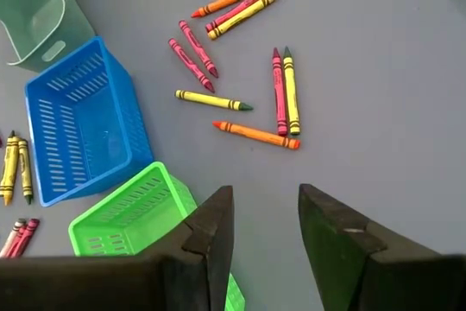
Please give the horizontal and the vertical move that line up the jaws with the green tray seen at (125, 223). left 13.0 cm, down 11.5 cm
Please give the horizontal and the vertical move that line up the jaws with the red crayon seen at (197, 46). left 5.8 cm, up 6.0 cm
How far must I translate sideways so my jaws align with the orange crayon seen at (267, 137)? right 1.6 cm
how far from the yellow-green crayon seen at (294, 125) are the gripper tips right now approximately 16.1 cm
Depth reading at the green tray seen at (125, 223)? approximately 29.4 cm
